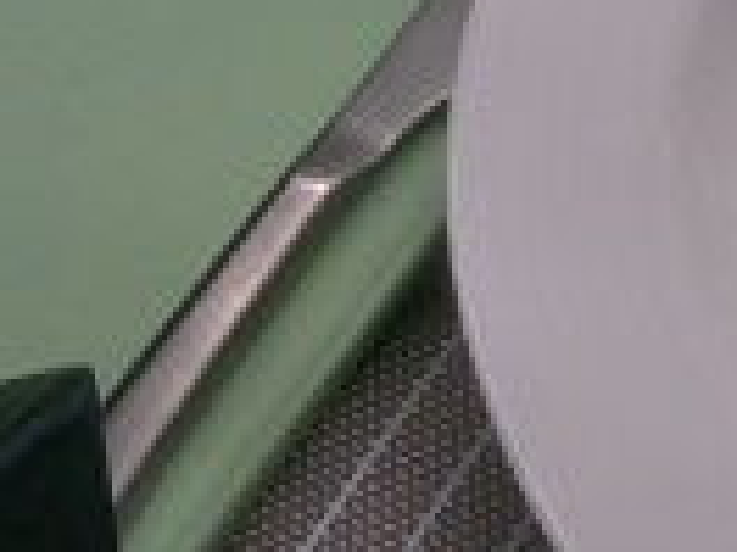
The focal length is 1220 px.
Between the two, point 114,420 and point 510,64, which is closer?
point 510,64

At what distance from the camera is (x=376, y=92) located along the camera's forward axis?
212 mm

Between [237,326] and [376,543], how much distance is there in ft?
0.137

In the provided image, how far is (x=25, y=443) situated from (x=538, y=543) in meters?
0.106

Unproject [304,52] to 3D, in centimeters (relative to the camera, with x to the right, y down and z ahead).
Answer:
(-1.0, -3.8, 21.8)

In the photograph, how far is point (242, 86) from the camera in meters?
0.218

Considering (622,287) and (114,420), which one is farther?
(114,420)

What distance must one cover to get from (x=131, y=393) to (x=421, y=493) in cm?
4.8

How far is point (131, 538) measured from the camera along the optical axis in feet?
0.608

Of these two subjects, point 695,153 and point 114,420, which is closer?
point 695,153

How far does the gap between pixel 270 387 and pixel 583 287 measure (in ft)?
0.186

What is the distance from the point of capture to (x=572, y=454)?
5.79 inches

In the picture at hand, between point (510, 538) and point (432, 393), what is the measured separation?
2.6 cm

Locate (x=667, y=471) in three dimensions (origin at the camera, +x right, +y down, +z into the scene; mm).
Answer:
(37, 24, 146)

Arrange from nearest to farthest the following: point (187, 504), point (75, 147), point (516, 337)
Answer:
point (516, 337), point (187, 504), point (75, 147)

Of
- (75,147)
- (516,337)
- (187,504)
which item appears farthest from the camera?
(75,147)

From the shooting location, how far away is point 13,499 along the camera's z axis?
80 millimetres

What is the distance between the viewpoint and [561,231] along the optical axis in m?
0.161

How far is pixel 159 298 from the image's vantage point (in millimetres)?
203

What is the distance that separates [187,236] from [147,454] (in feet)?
0.123

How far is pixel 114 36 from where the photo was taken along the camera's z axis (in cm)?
22.8

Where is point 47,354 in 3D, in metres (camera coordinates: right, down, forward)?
(-0.049, 0.013, 0.202)

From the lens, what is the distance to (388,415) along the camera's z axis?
18.7 centimetres
